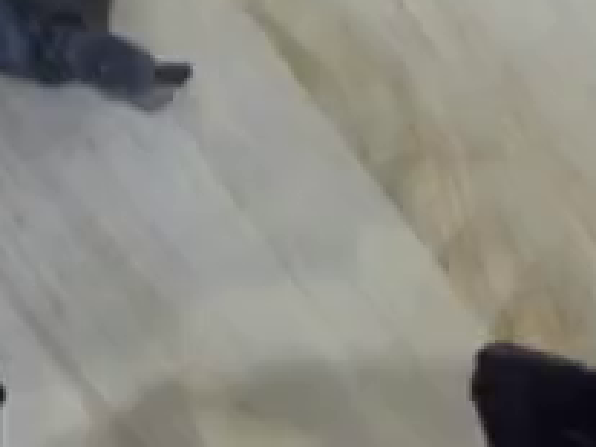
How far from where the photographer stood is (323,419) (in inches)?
15.32

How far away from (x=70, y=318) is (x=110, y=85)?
0.087m

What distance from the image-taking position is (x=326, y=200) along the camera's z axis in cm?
39.5

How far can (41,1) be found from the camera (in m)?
0.341

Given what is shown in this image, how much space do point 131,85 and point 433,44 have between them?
11.5 cm

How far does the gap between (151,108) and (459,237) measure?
12.4cm

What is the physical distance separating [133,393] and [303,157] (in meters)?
0.108

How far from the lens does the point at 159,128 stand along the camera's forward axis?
0.393 meters

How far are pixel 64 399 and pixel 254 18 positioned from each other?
158 mm

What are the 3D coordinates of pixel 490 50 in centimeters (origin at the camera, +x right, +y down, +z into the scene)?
(7.1, -6.3, 40.2)

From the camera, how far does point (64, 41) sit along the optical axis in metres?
0.352

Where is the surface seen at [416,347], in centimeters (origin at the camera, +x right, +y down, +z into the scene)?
(4.3, 4.6, 39.3)

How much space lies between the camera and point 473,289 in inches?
15.58

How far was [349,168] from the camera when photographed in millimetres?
396

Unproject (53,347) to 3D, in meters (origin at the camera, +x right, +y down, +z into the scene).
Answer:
(-0.091, 0.046, 0.386)

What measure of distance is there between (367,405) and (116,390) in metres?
0.093

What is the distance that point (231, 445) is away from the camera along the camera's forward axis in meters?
0.387

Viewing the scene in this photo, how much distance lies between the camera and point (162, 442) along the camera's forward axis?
0.385 metres
